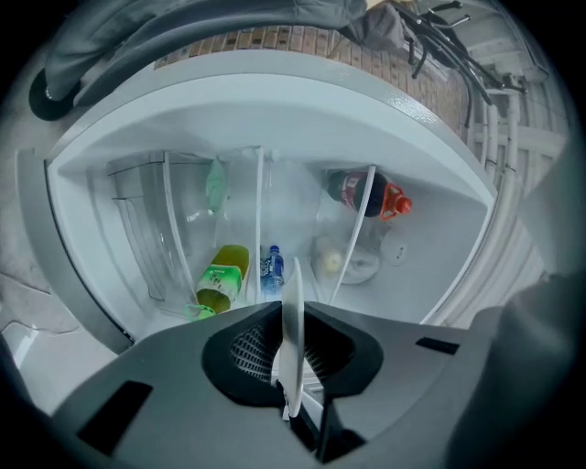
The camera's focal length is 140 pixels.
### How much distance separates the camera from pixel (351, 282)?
That's 46.5cm.

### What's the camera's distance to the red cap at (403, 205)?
It's 20.3cm away.

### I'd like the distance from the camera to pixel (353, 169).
That's 29.0cm.

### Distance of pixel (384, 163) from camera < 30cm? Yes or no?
Yes

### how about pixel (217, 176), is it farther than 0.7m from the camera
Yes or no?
No

